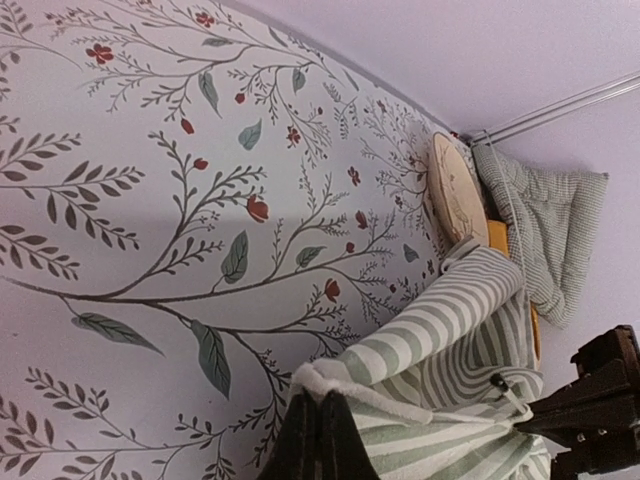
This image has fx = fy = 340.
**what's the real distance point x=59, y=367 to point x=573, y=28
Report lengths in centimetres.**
65.7

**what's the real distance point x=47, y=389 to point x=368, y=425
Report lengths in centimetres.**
11.8

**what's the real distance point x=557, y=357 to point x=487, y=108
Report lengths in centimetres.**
62.9

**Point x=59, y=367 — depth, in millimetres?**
97

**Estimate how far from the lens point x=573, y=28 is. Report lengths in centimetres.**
34.9

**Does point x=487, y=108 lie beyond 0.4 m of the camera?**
Yep

